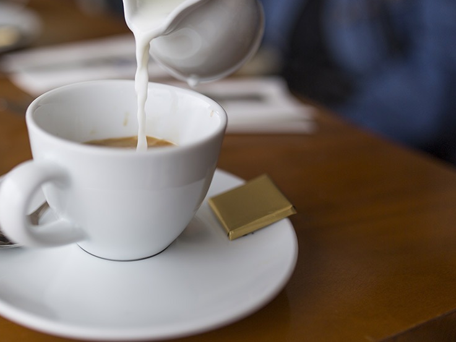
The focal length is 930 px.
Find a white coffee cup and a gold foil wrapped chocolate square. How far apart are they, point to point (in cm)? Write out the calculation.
White coffee cup: at (113, 175), depth ≈ 37.9 cm
Gold foil wrapped chocolate square: at (250, 207), depth ≈ 42.4 cm
Gap in the image plane ≈ 6.3 cm
Depth gap = 42.4 − 37.9 = 4.5 cm
Distance = √(gap in the image plane² + depth gap²) = √(6.3² + 4.5²) = 7.7 cm
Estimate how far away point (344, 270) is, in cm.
41.4
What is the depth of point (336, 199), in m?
0.473
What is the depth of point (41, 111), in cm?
41.0
